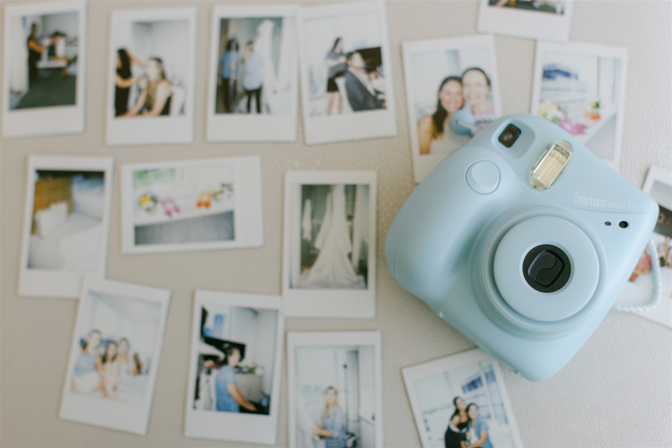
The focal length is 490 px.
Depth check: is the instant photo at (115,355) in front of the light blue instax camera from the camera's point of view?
no
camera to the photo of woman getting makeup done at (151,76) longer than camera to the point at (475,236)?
yes
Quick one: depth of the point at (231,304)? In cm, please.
That's 29.0 cm.
